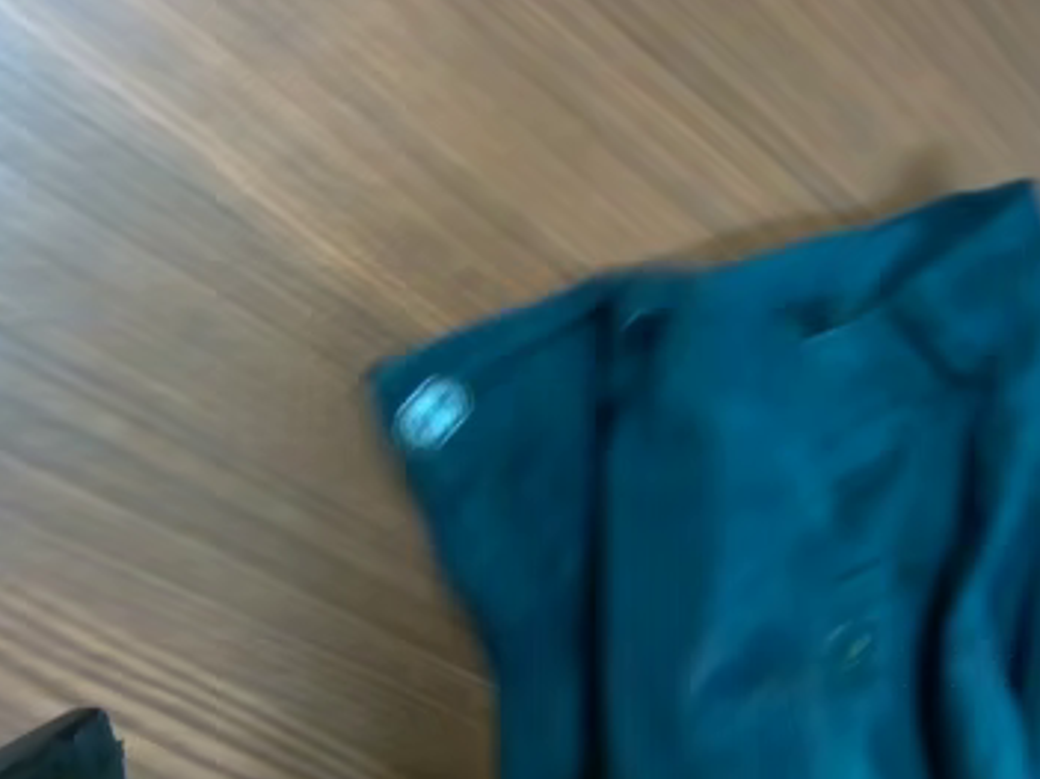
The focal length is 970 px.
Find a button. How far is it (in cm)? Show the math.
Location: (434, 410)
Edge pixels: (402, 444), (461, 385)
Size in pixels = sqrt((461 - 402)**2 + (444 - 385)**2) = 83 px
Real size ~ 2.7 cm
Distance from the camera = focal length * real size / size in pixels = 970 * 2.7 / 83 = 31.6 cm
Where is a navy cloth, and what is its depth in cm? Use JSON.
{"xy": [842, 632], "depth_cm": 37.2}
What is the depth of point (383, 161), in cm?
30.8
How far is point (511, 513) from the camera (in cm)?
32.4
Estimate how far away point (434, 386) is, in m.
0.313
